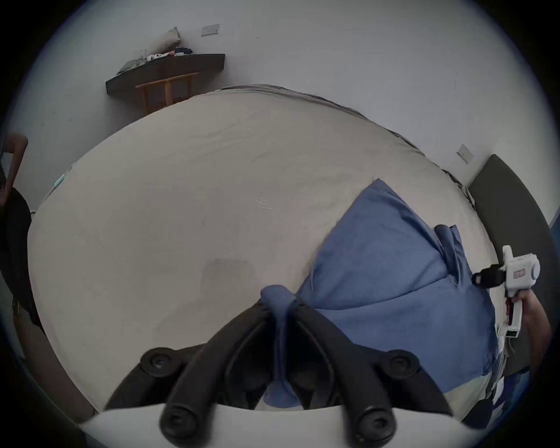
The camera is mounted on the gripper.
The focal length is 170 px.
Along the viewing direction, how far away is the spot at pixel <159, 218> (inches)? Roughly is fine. about 7 inches
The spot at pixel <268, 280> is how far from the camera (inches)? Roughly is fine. about 7 inches
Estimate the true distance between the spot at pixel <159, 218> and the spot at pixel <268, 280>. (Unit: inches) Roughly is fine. about 7 inches
